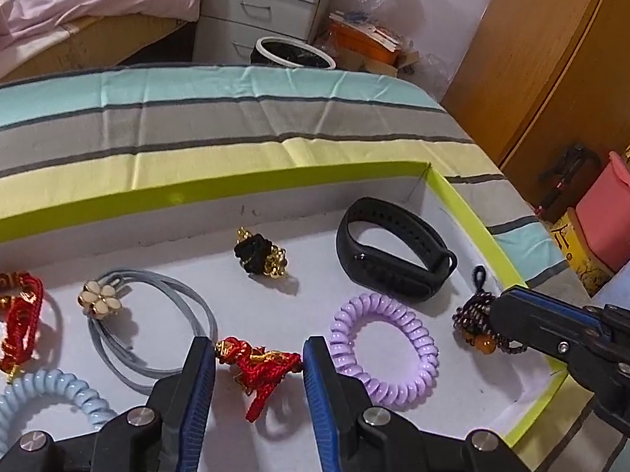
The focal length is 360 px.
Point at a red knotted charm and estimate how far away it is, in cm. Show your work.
Location: (260, 369)
Edge pixels: (220, 341), (275, 389)
Size in pixels = sqrt((275 - 220)**2 + (389 - 341)**2) = 73 px
Physical size ~ 2.5 cm
Depth = focal length * physical size / size in pixels = 360 * 2.5 / 73 = 12.3 cm
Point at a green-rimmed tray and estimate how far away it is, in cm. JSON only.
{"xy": [171, 188], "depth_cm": 14.9}
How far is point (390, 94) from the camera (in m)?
0.326
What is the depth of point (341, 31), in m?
1.151
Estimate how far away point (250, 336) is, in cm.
14.7
